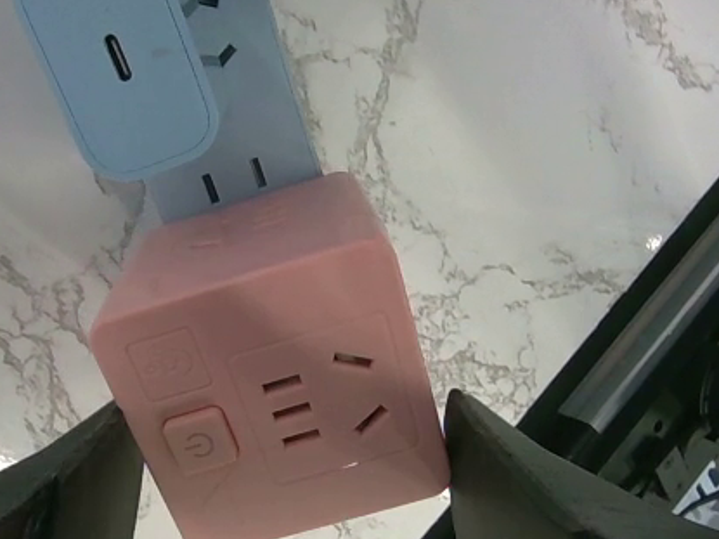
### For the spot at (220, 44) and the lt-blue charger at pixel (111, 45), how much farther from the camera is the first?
The spot at (220, 44) is farther from the camera than the lt-blue charger at pixel (111, 45) by 4 cm.

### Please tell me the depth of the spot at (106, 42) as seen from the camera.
The spot at (106, 42) sits 12 cm from the camera.

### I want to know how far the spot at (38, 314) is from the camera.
From where the picture was taken, the spot at (38, 314) is about 18 cm away.

